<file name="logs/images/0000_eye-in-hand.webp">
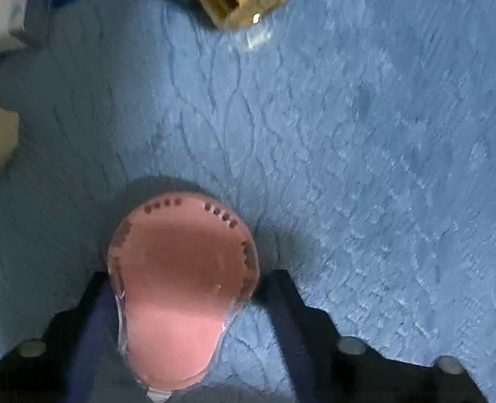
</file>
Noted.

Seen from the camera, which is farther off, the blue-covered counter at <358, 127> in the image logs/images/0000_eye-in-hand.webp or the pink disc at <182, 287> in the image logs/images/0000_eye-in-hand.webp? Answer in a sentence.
Measured from the camera, the farther of the blue-covered counter at <358, 127> in the image logs/images/0000_eye-in-hand.webp and the pink disc at <182, 287> in the image logs/images/0000_eye-in-hand.webp is the blue-covered counter.
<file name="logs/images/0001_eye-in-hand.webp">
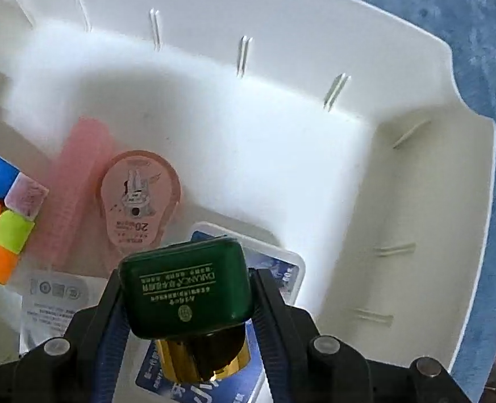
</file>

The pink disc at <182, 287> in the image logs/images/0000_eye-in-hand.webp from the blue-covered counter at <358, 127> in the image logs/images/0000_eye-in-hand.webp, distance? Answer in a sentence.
The vector from the pink disc at <182, 287> in the image logs/images/0000_eye-in-hand.webp to the blue-covered counter at <358, 127> in the image logs/images/0000_eye-in-hand.webp has a length of 8.0 cm.
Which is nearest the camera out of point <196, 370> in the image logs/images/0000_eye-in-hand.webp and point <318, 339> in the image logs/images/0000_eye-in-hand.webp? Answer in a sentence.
Of point <196, 370> in the image logs/images/0000_eye-in-hand.webp and point <318, 339> in the image logs/images/0000_eye-in-hand.webp, the one in front from the camera's view is point <318, 339> in the image logs/images/0000_eye-in-hand.webp.
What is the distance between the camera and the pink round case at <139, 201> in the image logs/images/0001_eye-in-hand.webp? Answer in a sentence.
Measured from the camera, the pink round case at <139, 201> in the image logs/images/0001_eye-in-hand.webp is 16.9 cm away.
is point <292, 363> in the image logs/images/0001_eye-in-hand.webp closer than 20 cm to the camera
yes
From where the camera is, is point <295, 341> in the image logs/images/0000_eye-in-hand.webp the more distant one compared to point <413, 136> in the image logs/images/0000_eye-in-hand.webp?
no
